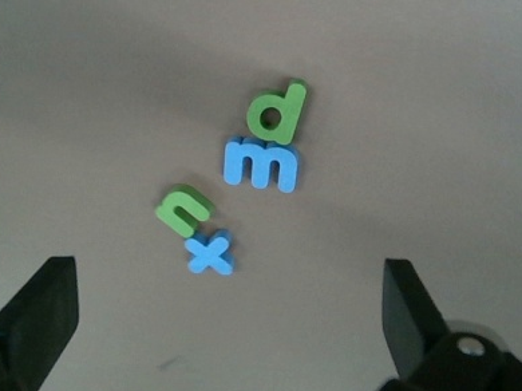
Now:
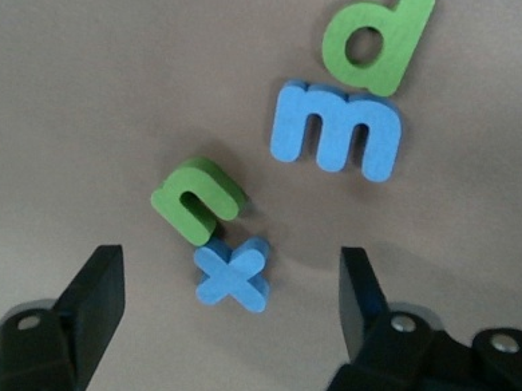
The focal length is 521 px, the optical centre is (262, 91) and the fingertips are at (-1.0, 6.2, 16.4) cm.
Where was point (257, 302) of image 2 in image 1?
[226, 268]
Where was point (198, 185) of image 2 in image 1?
[184, 202]
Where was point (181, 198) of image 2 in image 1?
[174, 210]
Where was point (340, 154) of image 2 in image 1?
[264, 178]
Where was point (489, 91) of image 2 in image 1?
[346, 138]
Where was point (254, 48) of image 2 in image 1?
[208, 120]
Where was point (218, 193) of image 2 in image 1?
[197, 206]
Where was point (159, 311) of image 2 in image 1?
[166, 280]
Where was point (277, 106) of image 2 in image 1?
[225, 153]
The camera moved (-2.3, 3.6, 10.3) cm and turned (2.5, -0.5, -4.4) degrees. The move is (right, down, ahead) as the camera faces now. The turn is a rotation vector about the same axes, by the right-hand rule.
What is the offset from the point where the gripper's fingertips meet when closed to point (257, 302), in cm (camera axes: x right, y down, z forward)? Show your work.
Same point in image 1: (226, 268)
Lens distortion: small
With the camera's turn undone = (226, 268) rotated by (-2.5, 0.5, 4.4) degrees = (215, 290)
Parallax in x = 215 - 257 = -42 px
Pixels from centre = 215 - 262 = -47 px
Depth = (focal length * move right - pixels from centre * move ahead) / parallax = (521 * (-2.3) - (-47) * 10.3) / (-42) = (-1198.3 - (-484.1)) / (-42) = -714.2 / (-42) = 17.0 cm
Right of the camera = (x - centre x) * depth / focal length = (257 - 262) * 17.0 / 521 = -0.2 cm
Down from the camera = (y - centre y) * depth / focal length = (302 - 91) * 17.0 / 521 = 6.9 cm
From the fingertips = (right, down, depth) - fingertips = (-0.2, 6.9, 17.0) - (-1.0, 6.2, 16.4) = (0.8, 0.7, 0.6) cm
Between the fingers? maybe
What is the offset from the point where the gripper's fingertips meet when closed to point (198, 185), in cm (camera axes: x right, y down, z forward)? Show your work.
Same point in image 1: (184, 202)
Lens distortion: small
With the camera's turn undone = (184, 202) rotated by (-2.5, 0.5, 4.4) degrees = (179, 220)
Parallax in y = 220 - 185 = 35 px
Pixels from centre = 220 - 91 = 129 px
Depth = (focal length * move down - pixels from centre * move ahead) / parallax = (521 * 3.6 - 129 * 10.3) / 35 = (1875.6 - 1328.7) / 35 = 546.9 / 35 = 15.6 cm
Right of the camera = (x - centre x) * depth / focal length = (198 - 262) * 15.6 / 521 = -1.9 cm
Down from the camera = (y - centre y) * depth / focal length = (185 - 91) * 15.6 / 521 = 2.8 cm
From the fingertips = (right, down, depth) - fingertips = (-1.9, 2.8, 15.6) - (-1.0, 6.2, 16.4) = (-0.9, -3.4, -0.8) cm
Between the fingers? no
